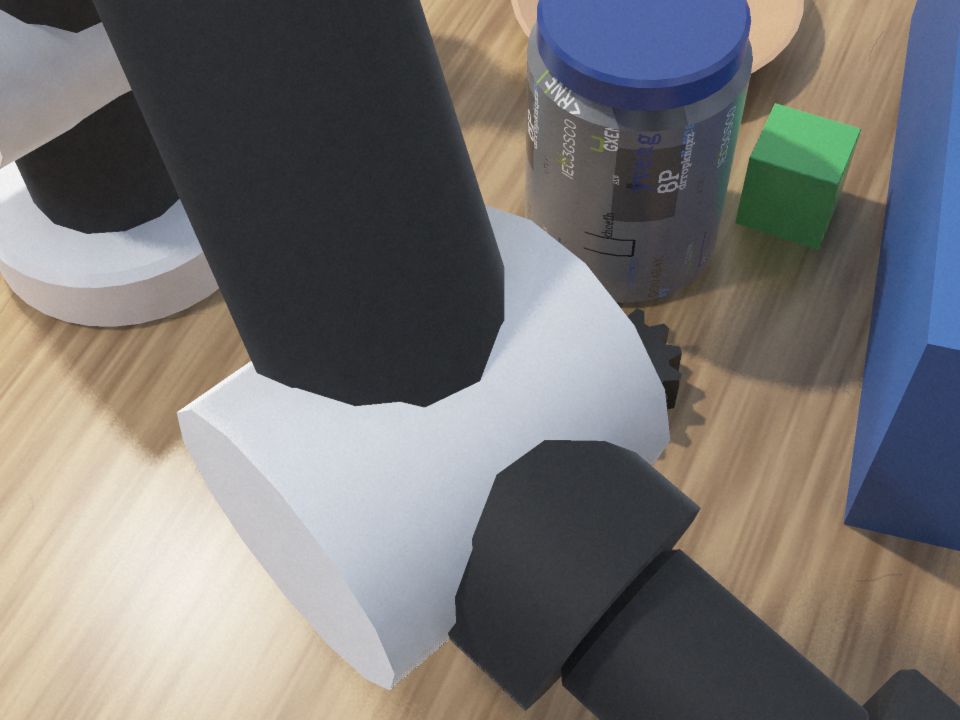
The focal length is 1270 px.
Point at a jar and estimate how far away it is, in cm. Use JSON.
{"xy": [635, 133], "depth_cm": 46.1}
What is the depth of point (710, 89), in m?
0.46
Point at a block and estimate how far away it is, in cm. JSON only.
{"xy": [796, 175], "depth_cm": 53.7}
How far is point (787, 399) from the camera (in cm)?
52.2
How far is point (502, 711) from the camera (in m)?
0.45
